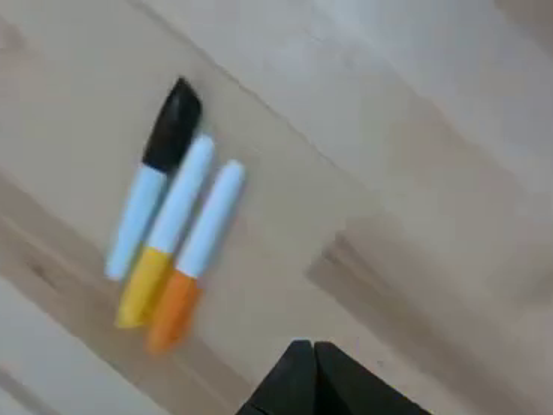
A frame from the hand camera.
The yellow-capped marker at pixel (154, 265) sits 114 millimetres from the gripper's fingertips.
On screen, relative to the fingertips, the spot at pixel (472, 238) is higher.
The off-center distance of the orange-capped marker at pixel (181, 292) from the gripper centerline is 46 millimetres to the left.
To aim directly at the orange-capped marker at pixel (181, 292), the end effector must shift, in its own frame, down.
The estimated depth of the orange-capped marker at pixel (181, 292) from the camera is 207 millimetres.
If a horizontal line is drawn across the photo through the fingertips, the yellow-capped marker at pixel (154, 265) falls above it.
